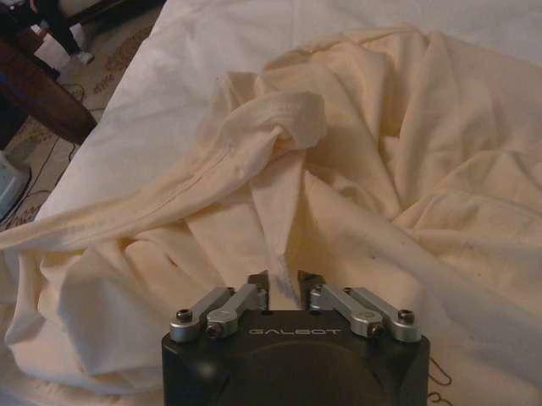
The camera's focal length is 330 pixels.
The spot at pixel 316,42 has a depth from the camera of 0.452 meters.
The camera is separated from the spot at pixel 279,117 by 0.278 meters.
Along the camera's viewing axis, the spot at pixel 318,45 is 0.443 meters out.
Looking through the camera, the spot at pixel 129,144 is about 0.534 meters away.
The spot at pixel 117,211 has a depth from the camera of 0.377 meters.
